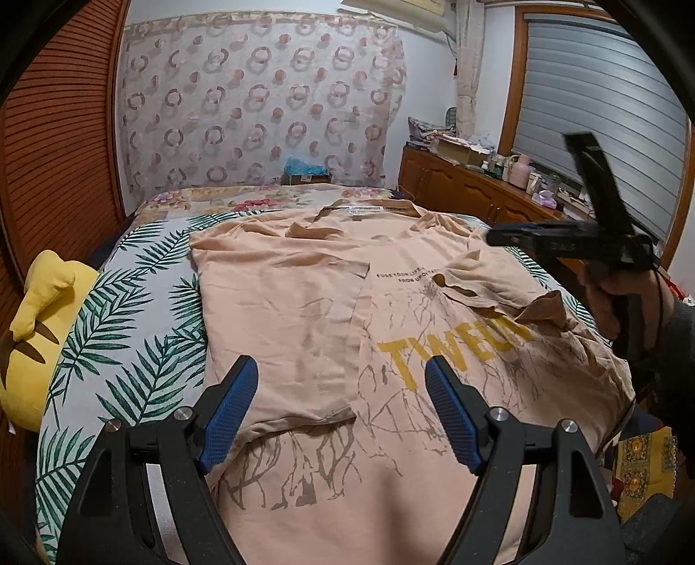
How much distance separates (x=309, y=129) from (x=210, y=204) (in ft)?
3.83

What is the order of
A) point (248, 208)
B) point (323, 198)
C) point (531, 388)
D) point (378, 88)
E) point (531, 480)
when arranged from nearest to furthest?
point (531, 480)
point (531, 388)
point (248, 208)
point (323, 198)
point (378, 88)

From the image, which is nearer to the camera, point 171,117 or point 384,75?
point 171,117

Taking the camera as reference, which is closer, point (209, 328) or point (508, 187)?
point (209, 328)

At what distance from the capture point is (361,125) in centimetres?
188.5

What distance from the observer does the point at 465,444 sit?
0.212ft

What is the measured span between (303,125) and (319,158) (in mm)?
310

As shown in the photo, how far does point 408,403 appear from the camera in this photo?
17.2cm

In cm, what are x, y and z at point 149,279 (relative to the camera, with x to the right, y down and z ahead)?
(-21.3, -1.5, 24.3)

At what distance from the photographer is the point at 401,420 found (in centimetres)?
16.1

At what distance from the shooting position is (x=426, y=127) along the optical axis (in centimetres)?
191.8

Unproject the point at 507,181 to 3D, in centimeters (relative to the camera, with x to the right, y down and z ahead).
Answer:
(119.1, -79.3, 153.8)

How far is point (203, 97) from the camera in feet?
4.46

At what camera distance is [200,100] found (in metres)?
1.37

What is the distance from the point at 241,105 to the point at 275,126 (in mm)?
318

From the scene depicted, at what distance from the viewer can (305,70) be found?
58.57 inches

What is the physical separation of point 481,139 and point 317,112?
1.36 m

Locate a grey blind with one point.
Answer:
(599,117)
